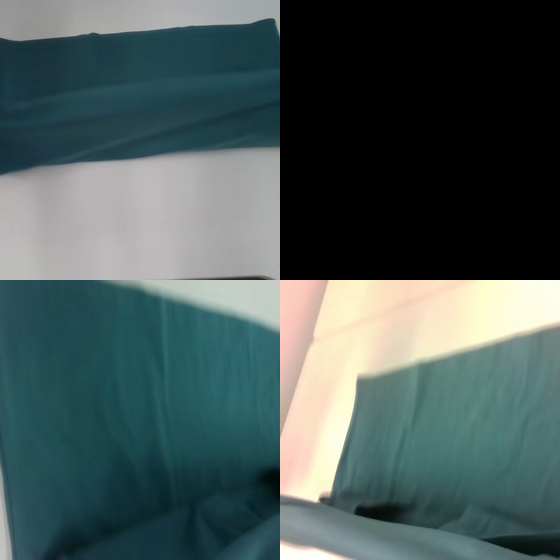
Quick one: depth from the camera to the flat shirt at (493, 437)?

40.4 centimetres

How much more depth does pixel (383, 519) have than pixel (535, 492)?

16.2 centimetres

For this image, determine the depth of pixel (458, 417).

45.6 centimetres

